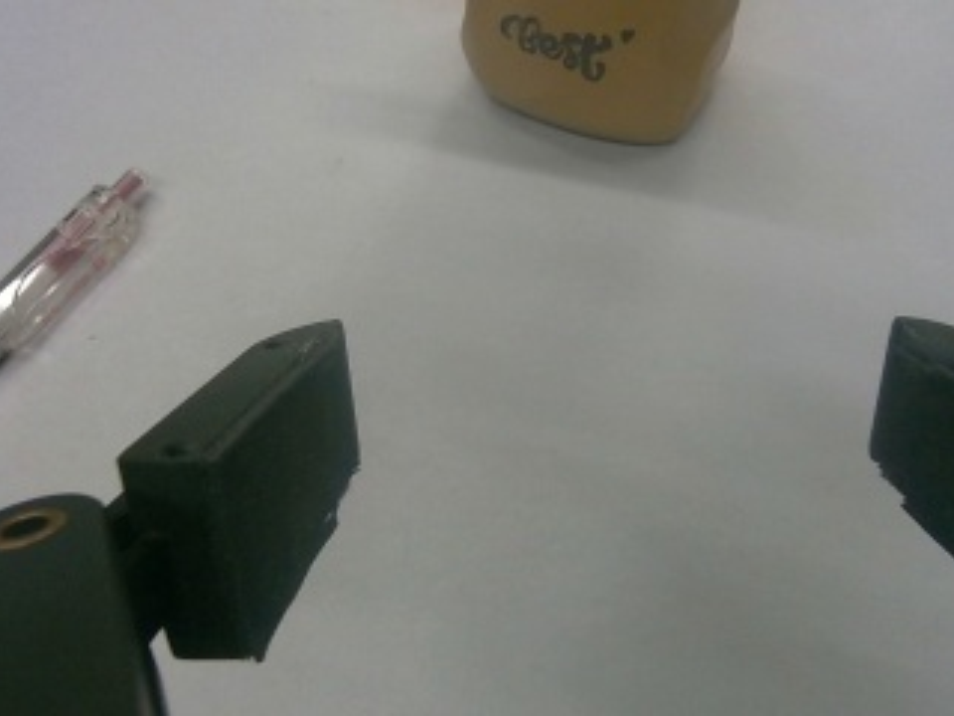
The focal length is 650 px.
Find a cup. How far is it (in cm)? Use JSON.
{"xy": [603, 61], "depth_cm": 17.5}
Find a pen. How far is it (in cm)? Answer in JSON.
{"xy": [43, 275], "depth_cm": 16.6}
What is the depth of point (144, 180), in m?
0.19
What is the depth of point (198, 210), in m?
0.19
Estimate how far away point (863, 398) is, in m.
0.16
